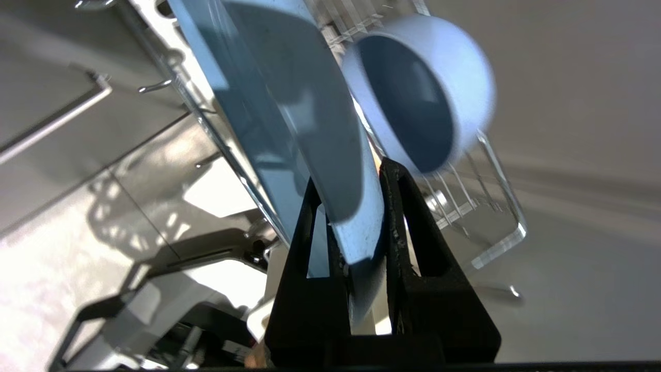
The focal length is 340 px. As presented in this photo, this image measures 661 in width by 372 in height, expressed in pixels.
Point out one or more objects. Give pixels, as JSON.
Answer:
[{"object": "pull-out dish rack", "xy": [496, 170]}, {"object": "light-blue plate", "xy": [289, 103]}, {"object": "matching bowl", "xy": [413, 97]}]

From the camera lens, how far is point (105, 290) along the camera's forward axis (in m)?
0.843

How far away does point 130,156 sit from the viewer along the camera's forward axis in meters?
0.783

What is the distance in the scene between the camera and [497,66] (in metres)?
0.364
